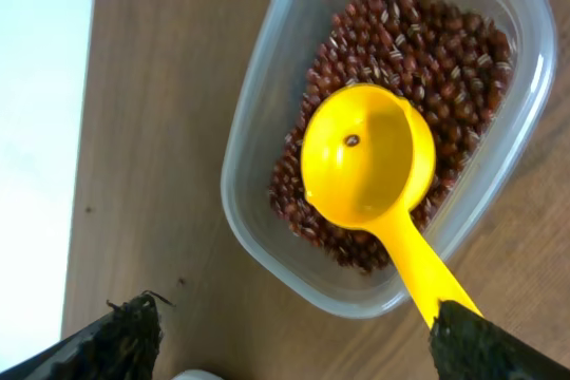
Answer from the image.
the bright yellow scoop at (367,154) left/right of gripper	Right
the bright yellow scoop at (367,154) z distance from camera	17.6 cm
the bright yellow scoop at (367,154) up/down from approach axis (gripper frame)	1.4 cm up
